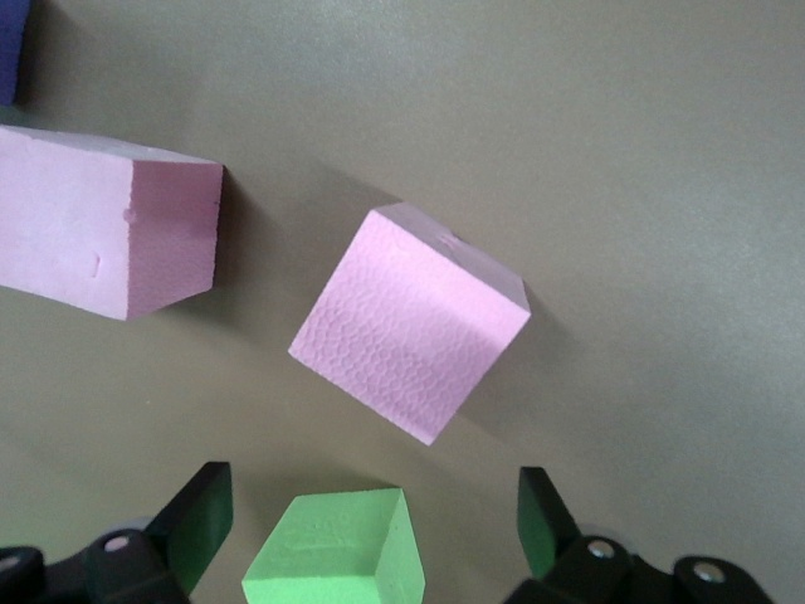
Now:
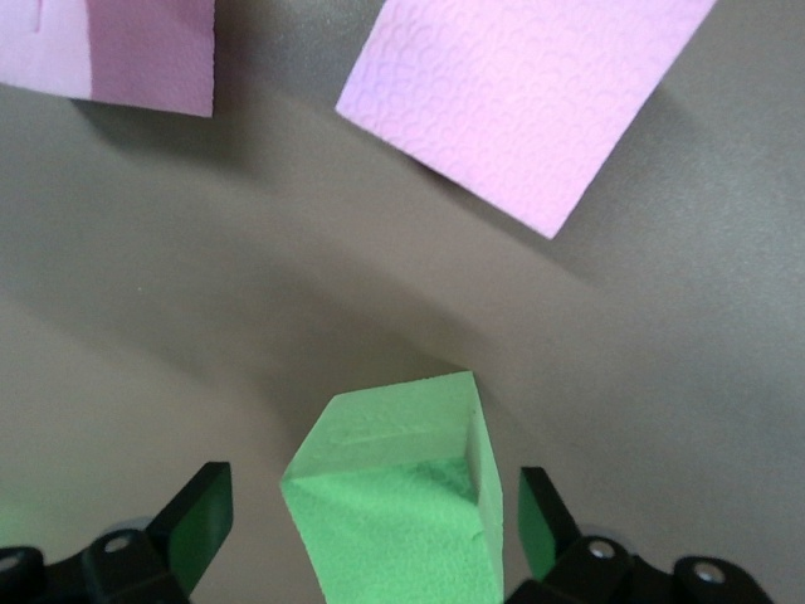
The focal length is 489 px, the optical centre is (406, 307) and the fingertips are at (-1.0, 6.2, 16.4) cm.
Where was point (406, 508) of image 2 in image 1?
out of view
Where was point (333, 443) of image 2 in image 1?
[286, 548]
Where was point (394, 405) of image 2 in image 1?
[337, 515]
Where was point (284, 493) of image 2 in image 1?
[246, 593]
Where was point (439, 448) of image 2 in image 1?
[360, 564]
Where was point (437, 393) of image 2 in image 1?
[371, 507]
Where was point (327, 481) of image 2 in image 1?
[276, 584]
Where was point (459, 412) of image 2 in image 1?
[381, 531]
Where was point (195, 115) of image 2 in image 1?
[199, 292]
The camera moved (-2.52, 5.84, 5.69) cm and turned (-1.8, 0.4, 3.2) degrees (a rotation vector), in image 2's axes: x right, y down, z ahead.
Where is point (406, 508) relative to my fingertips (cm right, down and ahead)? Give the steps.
Match in image 1: out of view, so can't triangulate
Estimated depth ≈ 14.5 cm
Right of the camera = (x − centre x) × depth / focal length = (406 − 406) × 14.5 / 489 = 0.0 cm
Down from the camera = (y − centre y) × depth / focal length = (508 − 307) × 14.5 / 489 = 6.0 cm
From the fingertips = (right, down, depth) − fingertips = (0.0, 6.0, 14.5) − (-1.0, 6.2, 16.4) = (1.0, -0.2, -1.9) cm
If I closed now, would that point be between the fingertips? yes
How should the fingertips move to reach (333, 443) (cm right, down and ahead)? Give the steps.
Match in image 1: (286, 548)
Lens distortion: small
Without the rotation = (286, 548) rotated by (1.8, -0.4, -3.2) degrees = (297, 536)
Disparity in y = 536 − 443 = 93 px
Pixels from centre = 536 − 307 = 229 px
Depth = (focal length × move down − pixels from centre × move ahead) / disparity = (489 × 5.84 − 229 × 5.69) / 93 = (2855.76 − 1303.01) / 93 = 1552.75 / 93 = 16.7 cm
Right of the camera = (x − centre x) × depth / focal length = (333 − 406) × 16.7 / 489 = -2.5 cm
Down from the camera = (y − centre y) × depth / focal length = (443 − 307) × 16.7 / 489 = 4.6 cm
From the fingertips = (right, down, depth) − fingertips = (-2.5, 4.6, 16.7) − (-1.0, 6.2, 16.4) = (-1.5, -1.6, 0.3) cm
If I closed now, would that point be between the fingertips? maybe
